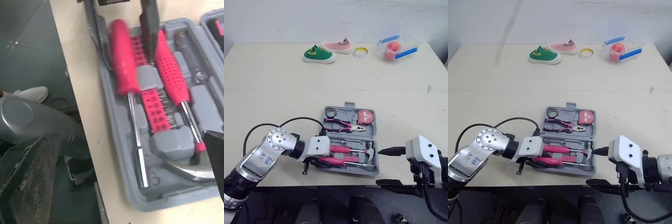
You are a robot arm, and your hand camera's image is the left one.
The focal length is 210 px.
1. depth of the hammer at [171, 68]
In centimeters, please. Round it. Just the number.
22
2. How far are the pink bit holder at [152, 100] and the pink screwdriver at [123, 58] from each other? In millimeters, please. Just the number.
51
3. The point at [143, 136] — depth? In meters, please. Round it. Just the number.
0.20
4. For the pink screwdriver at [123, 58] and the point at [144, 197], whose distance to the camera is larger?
pink screwdriver at [123, 58]
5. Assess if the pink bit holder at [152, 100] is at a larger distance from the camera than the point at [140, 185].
yes
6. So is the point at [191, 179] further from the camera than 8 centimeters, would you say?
yes
